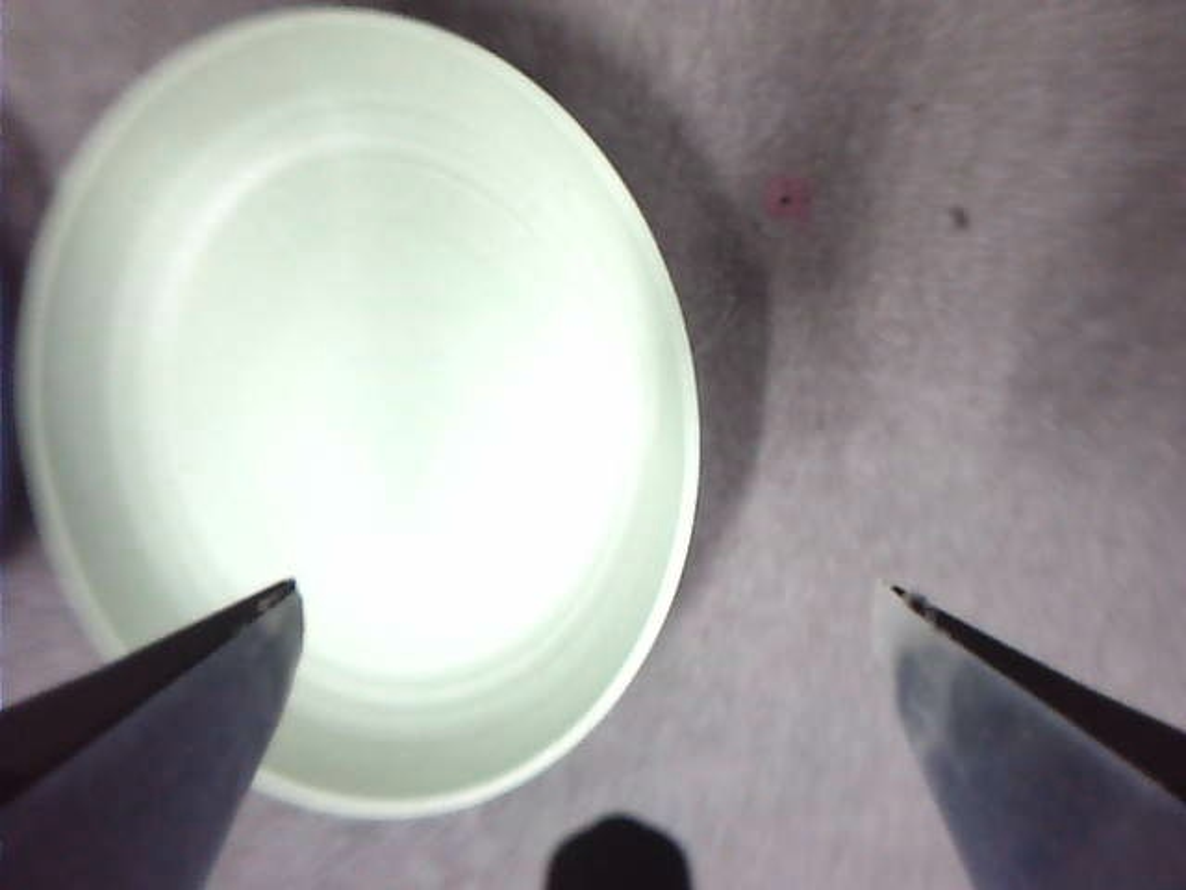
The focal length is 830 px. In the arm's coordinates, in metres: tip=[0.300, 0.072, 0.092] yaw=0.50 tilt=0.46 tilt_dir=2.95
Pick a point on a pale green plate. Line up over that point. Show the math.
Pale green plate: at (356, 342)
Where the gripper would land: (720, 520)
Error right in the picture ≈ -0.104 m
Error up in the picture ≈ 0.045 m
Picture right, in the arm's axes = (cos(yaw), sin(yaw)) = (cos(0.50), sin(0.50)) = (0.878, 0.479)
Picture up, in the arm's axes = (-sin(yaw), cos(yaw)) = (-0.479, 0.878)
Move = error right · picture right + error up · picture up = -0.104 · (0.878, 0.479) + 0.045 · (-0.479, 0.878) = (-0.113, -0.010) m
Target = tip + move = (0.300, 0.072) + (-0.113, -0.010) = (0.187, 0.062) m
Distance to move = √((-0.113)² + (-0.010)²) = 0.113 m
Lined up before the move (within 0.02 m)? 0.113 ≥ 0.02, so no
